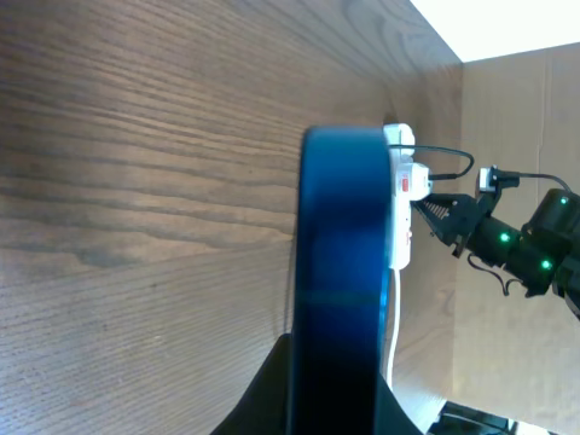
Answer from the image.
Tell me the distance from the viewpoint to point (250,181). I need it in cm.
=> Approx. 33.8 cm
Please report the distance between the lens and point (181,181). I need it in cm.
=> Approx. 28.3 cm
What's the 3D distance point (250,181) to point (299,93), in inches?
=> Approx. 4.4 in
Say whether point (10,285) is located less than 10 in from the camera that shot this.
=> Yes
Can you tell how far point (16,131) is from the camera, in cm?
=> Approx. 20.4 cm
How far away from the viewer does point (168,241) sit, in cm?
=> Approx. 27.6 cm
